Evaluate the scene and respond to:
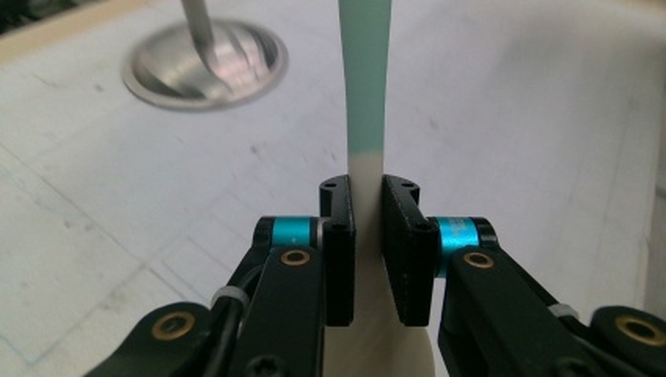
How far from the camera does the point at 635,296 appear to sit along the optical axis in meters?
0.202

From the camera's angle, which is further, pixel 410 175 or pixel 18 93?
pixel 18 93

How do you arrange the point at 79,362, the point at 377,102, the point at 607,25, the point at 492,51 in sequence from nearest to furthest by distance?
the point at 377,102, the point at 79,362, the point at 492,51, the point at 607,25

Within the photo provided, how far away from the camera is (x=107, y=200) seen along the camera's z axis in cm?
22.2

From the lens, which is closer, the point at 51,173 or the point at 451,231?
the point at 451,231

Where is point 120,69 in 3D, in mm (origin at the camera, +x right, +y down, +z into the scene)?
(-193, -108, 307)

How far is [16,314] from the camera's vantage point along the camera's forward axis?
0.577ft

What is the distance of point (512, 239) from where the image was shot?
221 millimetres

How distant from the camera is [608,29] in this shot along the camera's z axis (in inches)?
16.06

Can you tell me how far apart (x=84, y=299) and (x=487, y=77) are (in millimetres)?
362

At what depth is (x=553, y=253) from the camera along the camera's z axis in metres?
0.217

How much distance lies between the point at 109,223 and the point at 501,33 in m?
0.423

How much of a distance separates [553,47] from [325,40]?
25.1cm

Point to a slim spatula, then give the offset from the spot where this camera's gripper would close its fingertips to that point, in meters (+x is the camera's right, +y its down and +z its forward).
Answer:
(366, 71), offset (-0.001, -0.039, -0.023)

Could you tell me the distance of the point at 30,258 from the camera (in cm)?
19.5

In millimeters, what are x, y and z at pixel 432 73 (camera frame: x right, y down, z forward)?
(97, -112, 330)

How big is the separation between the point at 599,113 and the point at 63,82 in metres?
0.474

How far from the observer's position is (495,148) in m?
0.270
